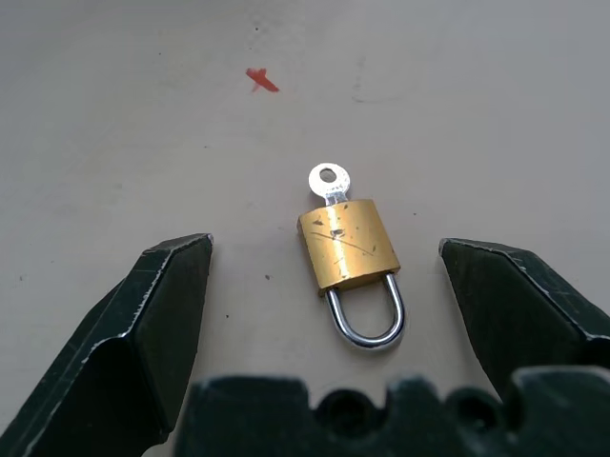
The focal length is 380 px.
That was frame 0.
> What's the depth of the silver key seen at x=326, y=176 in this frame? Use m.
0.12 meters
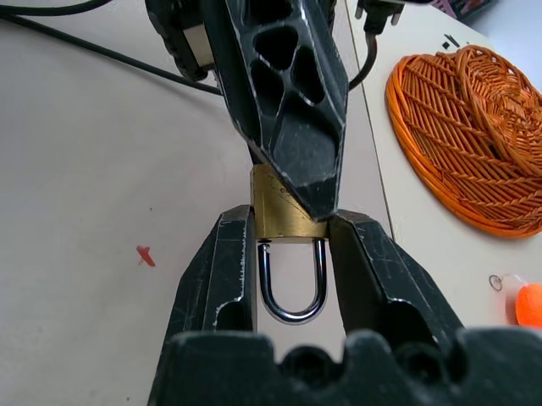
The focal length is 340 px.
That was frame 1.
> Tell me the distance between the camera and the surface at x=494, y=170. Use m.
0.36 meters
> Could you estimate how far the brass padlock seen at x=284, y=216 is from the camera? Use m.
0.10 meters
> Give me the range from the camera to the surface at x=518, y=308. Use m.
0.34 meters
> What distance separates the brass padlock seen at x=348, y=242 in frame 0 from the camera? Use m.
0.10 meters
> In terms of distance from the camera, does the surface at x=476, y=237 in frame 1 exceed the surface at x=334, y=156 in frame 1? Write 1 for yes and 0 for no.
1
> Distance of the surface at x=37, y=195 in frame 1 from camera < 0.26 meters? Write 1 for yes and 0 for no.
1
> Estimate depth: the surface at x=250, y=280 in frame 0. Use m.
0.10 meters
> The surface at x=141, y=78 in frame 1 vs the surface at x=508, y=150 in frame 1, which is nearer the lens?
the surface at x=141, y=78 in frame 1
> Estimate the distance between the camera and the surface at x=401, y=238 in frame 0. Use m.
0.11 meters
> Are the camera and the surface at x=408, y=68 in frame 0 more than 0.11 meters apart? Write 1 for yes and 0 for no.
1
